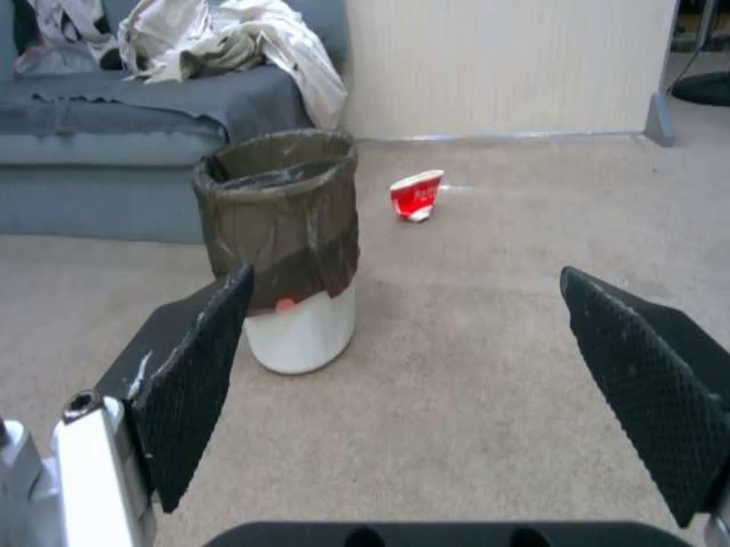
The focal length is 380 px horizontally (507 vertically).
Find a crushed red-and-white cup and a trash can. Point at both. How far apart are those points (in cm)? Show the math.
Crushed red-and-white cup: at (414, 192), depth: about 94.4 cm
Trash can: at (274, 194), depth: about 45.9 cm
Difference in the image plane: about 25.2 cm
Depth difference = 94.4 - 45.9 = 48.5 cm
Total distance = sqrt(difference in the image plane^2 + depth difference^2) = sqrt(25.2^2 + 48.5^2) = 54.7 cm
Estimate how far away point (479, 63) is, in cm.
134.2
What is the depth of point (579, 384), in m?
0.535
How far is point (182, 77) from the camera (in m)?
1.060
